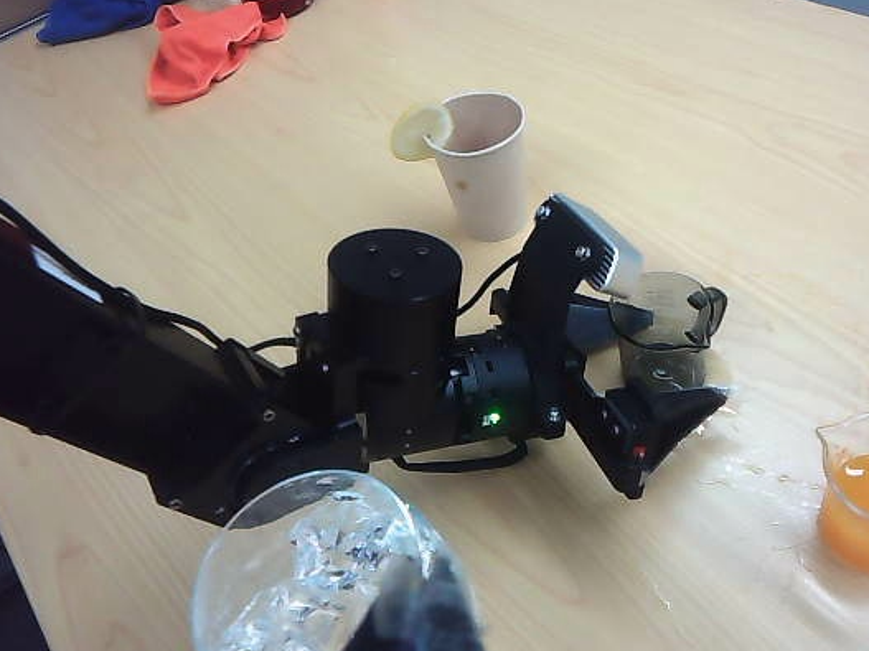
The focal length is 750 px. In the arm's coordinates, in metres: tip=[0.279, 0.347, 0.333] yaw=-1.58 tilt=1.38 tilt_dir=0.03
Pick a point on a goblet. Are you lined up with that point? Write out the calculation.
Goblet: at (292, 579)
Spot straight below the gripper: below the picture
Error right in the picture ≈ -0.073 m
Error up in the picture ≈ 0.058 m
Picture right, in the arm's axes = (cos(yaw), sin(yaw)) = (cos(-1.58), sin(-1.58)) = (-0.009, -1.000)
Picture up, in the arm's axes = (-sin(yaw), cos(yaw)) = (1.000, -0.009)
Move = error right × picture right + error up × picture up = -0.073 × (-0.009, -1.000) + 0.058 × (1.000, -0.009) = (0.059, 0.072) m
Goal = tip + move = (0.279, 0.347) + (0.059, 0.072) = (0.338, 0.419) m
Distance to move = √(0.059² + 0.072²) = 0.093 m
Lined up (within 0.02 m)? 0.093 ≥ 0.02, so no
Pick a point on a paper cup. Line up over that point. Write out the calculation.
Paper cup: at (480, 162)
Spot straight below the gripper: below the picture
Error right in the picture ≈ -0.043 m
Error up in the picture ≈ 0.383 m
Picture right, in the arm's axes = (cos(yaw), sin(yaw)) = (cos(-1.58), sin(-1.58)) = (-0.009, -1.000)
Picture up, in the arm's axes = (-sin(yaw), cos(yaw)) = (1.000, -0.009)
Move = error right × picture right + error up × picture up = -0.043 × (-0.009, -1.000) + 0.383 × (1.000, -0.009) = (0.383, 0.040) m
Goal = tip + move = (0.279, 0.347) + (0.383, 0.040) = (0.662, 0.387) m
Distance to move = √(0.383² + 0.040²) = 0.385 m
Already lined up (within 0.02 m)? 0.385 ≥ 0.02, so no
